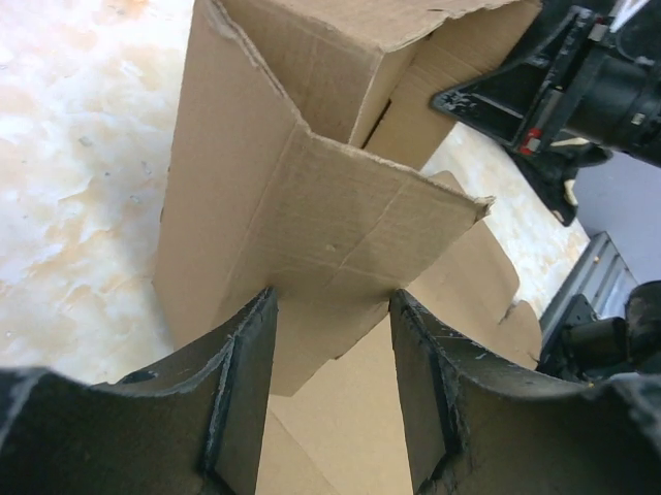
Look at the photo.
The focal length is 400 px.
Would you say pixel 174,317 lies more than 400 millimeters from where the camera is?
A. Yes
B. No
B.
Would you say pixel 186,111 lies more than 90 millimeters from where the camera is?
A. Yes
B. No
A.
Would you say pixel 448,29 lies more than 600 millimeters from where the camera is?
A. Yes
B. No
B.
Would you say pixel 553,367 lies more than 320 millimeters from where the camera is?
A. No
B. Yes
B.
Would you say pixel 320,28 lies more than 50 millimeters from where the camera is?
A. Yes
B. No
A.
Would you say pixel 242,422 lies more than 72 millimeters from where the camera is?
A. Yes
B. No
A.
